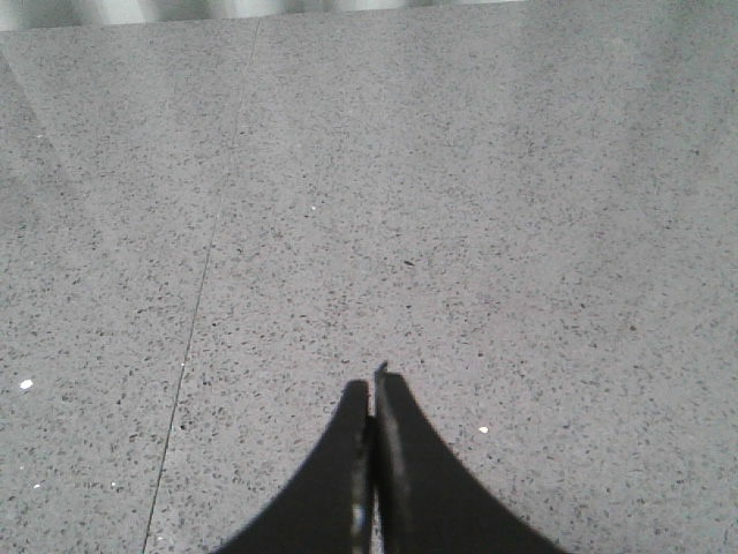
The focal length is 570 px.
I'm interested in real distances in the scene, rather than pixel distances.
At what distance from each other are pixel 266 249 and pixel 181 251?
0.175 ft

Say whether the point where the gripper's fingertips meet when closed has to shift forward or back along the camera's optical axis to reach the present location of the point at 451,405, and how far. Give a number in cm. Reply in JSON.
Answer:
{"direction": "forward", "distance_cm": 15.9}

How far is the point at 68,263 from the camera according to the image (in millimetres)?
350

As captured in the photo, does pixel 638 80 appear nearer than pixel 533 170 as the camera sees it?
No

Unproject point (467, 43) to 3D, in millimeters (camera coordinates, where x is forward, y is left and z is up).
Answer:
(530, -95, 204)

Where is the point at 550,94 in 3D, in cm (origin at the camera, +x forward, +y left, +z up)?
(46.4, -15.1, 13.8)

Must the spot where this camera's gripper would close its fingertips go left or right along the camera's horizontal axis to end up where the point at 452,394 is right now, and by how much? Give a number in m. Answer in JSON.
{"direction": "right", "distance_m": 0.040}

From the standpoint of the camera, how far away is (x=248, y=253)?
351 mm

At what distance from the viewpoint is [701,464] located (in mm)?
252

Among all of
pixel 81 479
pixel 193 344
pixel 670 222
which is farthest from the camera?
pixel 670 222

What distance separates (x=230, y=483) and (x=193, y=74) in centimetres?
37.7

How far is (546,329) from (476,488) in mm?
244

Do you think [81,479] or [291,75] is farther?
[291,75]

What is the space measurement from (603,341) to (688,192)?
14.6 cm

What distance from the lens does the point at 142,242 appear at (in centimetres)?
36.1

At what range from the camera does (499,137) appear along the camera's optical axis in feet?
1.40

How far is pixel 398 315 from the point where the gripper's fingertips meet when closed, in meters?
0.20

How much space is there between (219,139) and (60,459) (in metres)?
0.26

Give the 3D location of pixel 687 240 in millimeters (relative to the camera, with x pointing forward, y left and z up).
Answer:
(346, -195, 14)

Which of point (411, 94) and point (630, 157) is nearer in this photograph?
point (630, 157)

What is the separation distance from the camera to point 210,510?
9.68 inches

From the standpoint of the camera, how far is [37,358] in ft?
0.99

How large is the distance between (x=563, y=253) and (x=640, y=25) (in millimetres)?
326

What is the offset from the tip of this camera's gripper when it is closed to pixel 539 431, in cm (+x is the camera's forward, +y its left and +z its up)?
(14.8, -7.8, -4.6)

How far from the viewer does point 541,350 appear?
29.5 centimetres

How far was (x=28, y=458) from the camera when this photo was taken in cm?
26.5

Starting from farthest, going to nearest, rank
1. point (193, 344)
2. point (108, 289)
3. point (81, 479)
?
point (108, 289), point (193, 344), point (81, 479)
